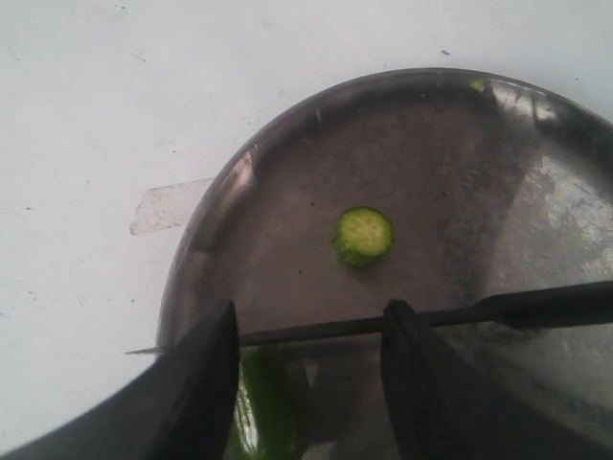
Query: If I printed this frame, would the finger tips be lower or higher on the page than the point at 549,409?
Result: Higher
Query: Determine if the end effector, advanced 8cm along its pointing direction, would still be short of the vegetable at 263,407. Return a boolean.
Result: False
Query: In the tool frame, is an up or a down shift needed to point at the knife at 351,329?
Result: Down
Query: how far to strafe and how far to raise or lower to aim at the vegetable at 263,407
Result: Left by 1.7cm, then down by 5.4cm
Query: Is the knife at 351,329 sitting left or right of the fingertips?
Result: Right
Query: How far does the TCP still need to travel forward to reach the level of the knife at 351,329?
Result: 6.6cm
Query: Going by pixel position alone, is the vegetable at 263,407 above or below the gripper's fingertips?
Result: Below
